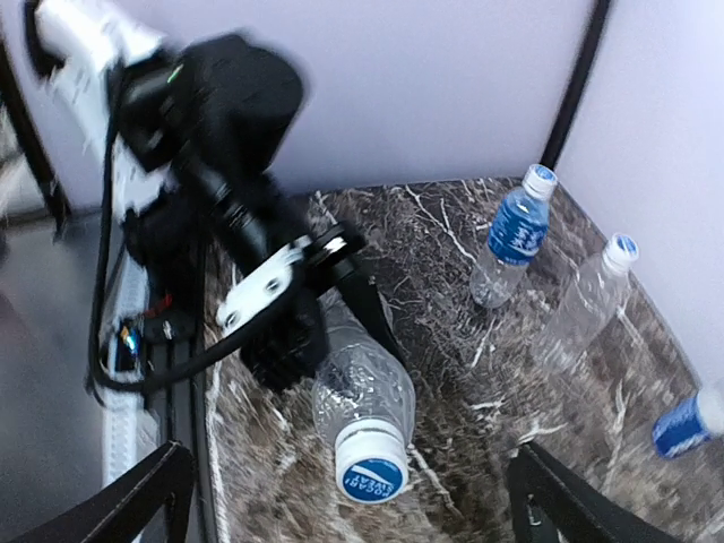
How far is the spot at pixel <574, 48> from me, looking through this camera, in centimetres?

58.5 cm

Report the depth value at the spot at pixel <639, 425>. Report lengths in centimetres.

39.4 cm

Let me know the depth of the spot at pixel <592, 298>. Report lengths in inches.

13.4 in

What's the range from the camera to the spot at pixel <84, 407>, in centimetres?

37.8 cm

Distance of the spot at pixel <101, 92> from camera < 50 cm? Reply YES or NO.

YES

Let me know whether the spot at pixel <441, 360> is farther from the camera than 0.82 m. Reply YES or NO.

NO

